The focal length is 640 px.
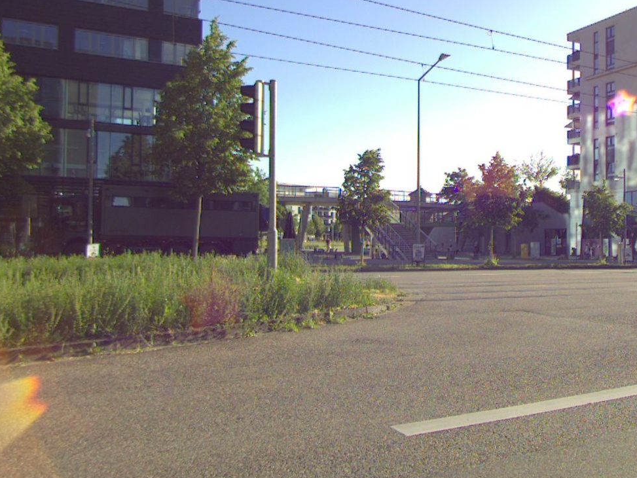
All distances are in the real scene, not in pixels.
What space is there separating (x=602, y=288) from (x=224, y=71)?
21.0m

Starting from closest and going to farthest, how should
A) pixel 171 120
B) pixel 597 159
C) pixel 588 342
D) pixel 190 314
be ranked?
pixel 588 342, pixel 190 314, pixel 171 120, pixel 597 159

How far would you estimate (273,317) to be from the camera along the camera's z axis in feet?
30.9

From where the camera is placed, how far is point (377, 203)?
34.2m

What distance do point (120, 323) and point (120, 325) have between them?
49 millimetres

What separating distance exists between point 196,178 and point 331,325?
67.7ft

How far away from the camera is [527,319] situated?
10.00 meters

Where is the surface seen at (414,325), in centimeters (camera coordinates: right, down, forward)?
(141, 121, 930)

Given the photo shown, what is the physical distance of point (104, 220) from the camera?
3146 cm

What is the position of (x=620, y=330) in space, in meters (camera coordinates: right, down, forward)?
(4.37, 1.27, 8.95)

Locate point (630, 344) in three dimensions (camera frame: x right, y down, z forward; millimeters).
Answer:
(3990, 1304, 7938)

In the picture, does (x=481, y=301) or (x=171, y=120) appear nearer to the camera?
(x=481, y=301)

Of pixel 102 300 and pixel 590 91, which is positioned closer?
pixel 102 300

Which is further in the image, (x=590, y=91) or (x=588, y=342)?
(x=590, y=91)

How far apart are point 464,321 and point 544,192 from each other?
236 feet

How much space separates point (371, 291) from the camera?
11.8m

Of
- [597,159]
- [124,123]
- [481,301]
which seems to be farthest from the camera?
[597,159]

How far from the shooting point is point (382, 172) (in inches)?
1327

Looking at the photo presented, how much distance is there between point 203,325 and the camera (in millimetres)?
8635

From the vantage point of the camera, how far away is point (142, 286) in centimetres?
864

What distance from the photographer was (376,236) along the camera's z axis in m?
55.3

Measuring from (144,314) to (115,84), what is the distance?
1522 inches

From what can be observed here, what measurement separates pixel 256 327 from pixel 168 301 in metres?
1.27
